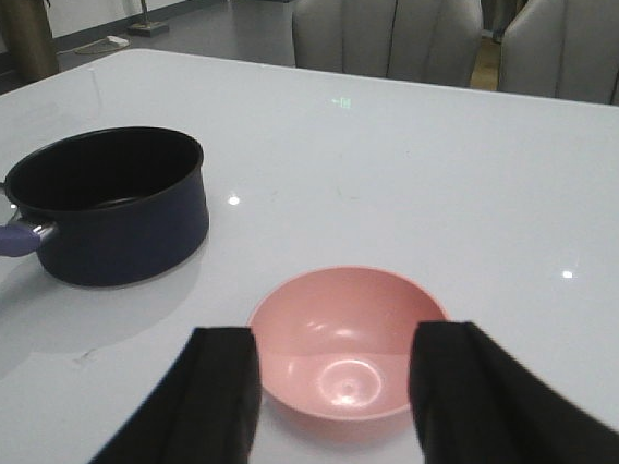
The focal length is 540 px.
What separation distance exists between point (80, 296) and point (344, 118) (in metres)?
0.462

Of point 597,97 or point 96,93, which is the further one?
point 597,97

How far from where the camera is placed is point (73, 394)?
1.269 ft

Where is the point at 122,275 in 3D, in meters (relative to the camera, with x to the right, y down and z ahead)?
(-0.162, 0.037, 0.474)

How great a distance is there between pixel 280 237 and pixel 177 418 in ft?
1.484

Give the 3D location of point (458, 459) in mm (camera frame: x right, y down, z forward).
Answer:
(21, 33, 78)

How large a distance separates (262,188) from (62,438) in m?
0.336

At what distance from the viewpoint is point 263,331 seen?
366 mm

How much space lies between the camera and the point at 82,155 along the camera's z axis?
556mm

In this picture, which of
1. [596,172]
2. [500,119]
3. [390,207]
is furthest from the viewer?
[500,119]

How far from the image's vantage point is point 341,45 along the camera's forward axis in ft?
4.626

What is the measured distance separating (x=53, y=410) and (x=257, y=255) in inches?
8.26

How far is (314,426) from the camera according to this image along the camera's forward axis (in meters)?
0.318

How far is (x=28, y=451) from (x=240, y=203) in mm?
314

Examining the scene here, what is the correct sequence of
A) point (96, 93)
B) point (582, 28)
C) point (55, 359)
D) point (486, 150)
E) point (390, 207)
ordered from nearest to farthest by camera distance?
point (55, 359), point (390, 207), point (486, 150), point (96, 93), point (582, 28)

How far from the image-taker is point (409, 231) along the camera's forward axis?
0.539 metres

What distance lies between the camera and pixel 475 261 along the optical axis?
49.5cm

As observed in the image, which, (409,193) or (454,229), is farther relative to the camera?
(409,193)

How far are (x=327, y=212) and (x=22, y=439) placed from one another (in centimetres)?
33.5

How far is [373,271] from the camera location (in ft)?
1.314

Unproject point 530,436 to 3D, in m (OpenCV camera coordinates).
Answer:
(0.031, 0.029, 0.076)

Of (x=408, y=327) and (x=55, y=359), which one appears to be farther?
(x=55, y=359)

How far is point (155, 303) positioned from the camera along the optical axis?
1.514 ft
